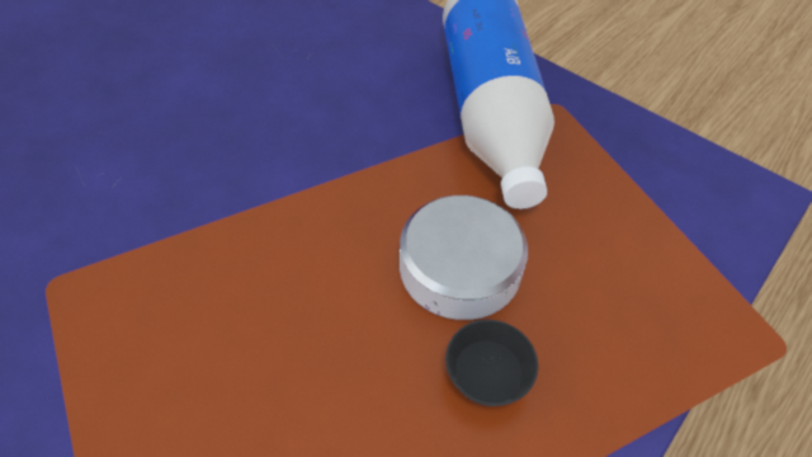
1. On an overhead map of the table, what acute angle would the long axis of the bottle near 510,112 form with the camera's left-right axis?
86°
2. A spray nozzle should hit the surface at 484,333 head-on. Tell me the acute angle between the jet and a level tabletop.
20°
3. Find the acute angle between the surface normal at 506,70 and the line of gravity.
3°
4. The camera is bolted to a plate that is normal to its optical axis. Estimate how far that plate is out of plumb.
53°
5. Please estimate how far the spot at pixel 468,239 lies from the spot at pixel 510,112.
102 millimetres
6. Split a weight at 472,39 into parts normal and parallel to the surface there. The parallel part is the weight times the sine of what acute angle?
37°
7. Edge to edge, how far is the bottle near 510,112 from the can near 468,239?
8 millimetres
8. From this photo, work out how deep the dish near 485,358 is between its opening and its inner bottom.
15 millimetres
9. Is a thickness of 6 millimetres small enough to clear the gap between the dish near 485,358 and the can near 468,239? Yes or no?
yes
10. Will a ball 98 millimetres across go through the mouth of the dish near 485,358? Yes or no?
no
